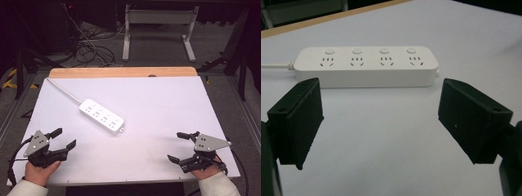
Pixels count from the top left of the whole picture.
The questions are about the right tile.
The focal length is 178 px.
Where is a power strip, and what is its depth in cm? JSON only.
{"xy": [365, 66], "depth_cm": 24.7}
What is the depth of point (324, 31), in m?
0.41
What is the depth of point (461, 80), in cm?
27.4
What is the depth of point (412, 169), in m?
0.17
